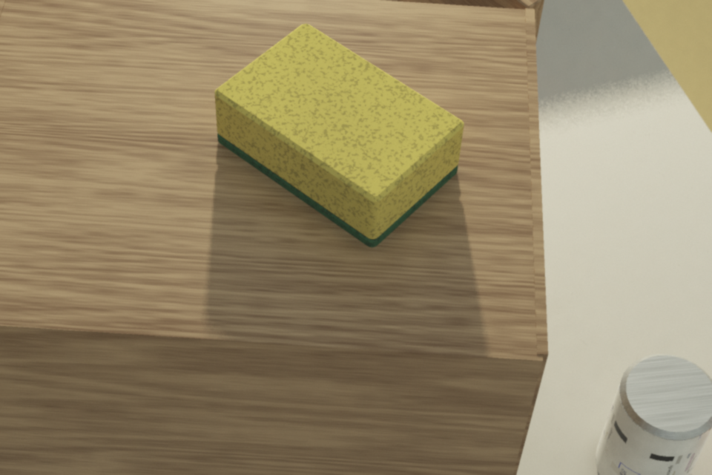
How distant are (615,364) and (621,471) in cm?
12.9

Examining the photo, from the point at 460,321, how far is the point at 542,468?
1.473 feet

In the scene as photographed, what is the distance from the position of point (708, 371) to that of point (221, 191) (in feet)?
1.912

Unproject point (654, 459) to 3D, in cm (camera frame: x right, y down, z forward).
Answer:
(22.1, 16.4, 100.8)

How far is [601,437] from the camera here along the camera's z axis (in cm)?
107.4

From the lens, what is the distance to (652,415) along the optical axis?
0.990 m

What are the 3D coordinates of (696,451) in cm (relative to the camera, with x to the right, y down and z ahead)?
(25.3, 15.9, 101.1)

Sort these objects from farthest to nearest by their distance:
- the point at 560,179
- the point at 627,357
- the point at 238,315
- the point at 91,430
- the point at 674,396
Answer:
the point at 560,179 > the point at 627,357 > the point at 674,396 > the point at 91,430 > the point at 238,315

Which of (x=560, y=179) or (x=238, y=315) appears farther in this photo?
(x=560, y=179)

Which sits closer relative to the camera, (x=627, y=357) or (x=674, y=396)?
(x=674, y=396)

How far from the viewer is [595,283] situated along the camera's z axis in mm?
1199

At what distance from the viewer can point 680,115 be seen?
1330 mm

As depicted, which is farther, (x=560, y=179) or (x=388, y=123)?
(x=560, y=179)

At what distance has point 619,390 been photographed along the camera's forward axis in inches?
39.65

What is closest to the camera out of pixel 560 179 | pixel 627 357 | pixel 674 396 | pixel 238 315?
pixel 238 315

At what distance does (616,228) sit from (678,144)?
12.8cm

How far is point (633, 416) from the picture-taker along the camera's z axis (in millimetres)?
992

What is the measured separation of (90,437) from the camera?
739mm

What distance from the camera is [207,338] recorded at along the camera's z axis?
658 mm

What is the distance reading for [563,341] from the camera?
1.160 m

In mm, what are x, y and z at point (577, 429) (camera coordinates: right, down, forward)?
(180, 156, 1107)

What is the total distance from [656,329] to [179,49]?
564 millimetres

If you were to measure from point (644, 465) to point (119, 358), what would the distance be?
0.490 m
